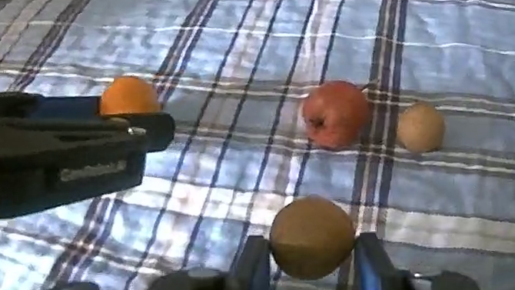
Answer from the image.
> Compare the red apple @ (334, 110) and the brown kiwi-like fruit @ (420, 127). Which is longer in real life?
The red apple
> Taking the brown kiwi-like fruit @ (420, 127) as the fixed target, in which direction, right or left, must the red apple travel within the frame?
Right
